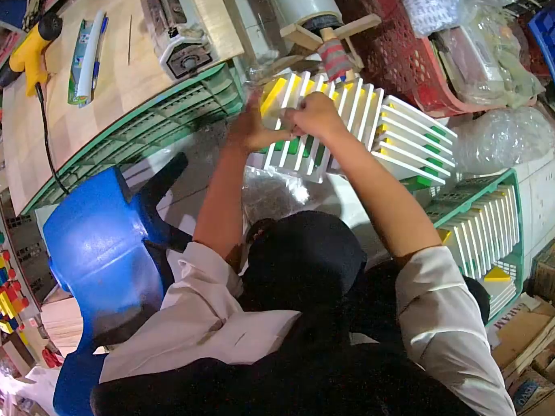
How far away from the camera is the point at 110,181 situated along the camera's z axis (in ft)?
1.188

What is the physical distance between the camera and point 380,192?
0.285 m

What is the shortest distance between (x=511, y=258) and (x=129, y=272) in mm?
1014

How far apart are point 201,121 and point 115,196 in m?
0.303

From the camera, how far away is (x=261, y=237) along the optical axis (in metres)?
0.344

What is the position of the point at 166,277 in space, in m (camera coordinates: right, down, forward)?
(-0.210, 0.125, 0.420)

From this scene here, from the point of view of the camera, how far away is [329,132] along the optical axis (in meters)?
0.330

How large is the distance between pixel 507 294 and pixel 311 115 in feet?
2.786

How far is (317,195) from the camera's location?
26.27 inches

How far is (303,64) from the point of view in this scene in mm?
610

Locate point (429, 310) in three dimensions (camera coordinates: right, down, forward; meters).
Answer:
(0.155, 0.105, 0.206)

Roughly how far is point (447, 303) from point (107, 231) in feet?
1.669

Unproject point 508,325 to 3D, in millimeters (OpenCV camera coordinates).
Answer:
(1004, 508, 640)

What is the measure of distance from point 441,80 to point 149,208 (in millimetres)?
556

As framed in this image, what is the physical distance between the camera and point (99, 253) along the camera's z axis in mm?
367

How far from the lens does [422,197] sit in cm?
67.7

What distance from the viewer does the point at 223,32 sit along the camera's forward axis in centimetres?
30.3
